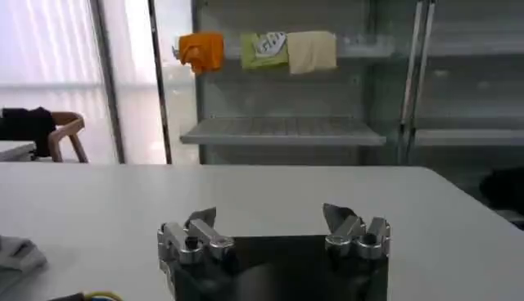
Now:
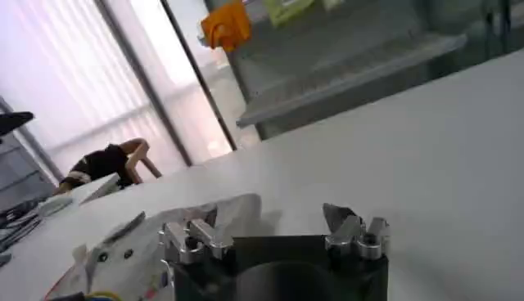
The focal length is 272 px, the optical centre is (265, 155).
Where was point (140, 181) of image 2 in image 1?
[60, 159]
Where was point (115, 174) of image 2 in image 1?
[32, 143]
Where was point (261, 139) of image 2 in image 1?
[201, 161]
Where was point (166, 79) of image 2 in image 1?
[130, 69]
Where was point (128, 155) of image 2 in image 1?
[57, 126]
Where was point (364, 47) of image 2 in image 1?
[314, 115]
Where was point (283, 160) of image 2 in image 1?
[195, 188]
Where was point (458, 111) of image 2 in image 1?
[336, 196]
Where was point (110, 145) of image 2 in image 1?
[41, 108]
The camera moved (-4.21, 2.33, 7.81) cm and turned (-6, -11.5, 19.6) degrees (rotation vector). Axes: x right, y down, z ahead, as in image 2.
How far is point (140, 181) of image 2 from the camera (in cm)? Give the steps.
Same point in image 1: (60, 159)
Lens distortion: small
With the camera's turn undone = (60, 159) rotated by (6, 11.5, -19.6) degrees = (142, 184)
Shift in y = 184 - 181 = 3 px, too small to triangulate
Depth ~ 150.9 cm
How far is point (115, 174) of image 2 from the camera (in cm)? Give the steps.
Same point in image 1: (32, 143)
Lens distortion: small
With the camera's turn undone = (32, 143) rotated by (6, 11.5, -19.6) degrees = (117, 178)
Shift in y = 178 - 174 = 4 px, too small to triangulate
Depth ~ 96.8 cm
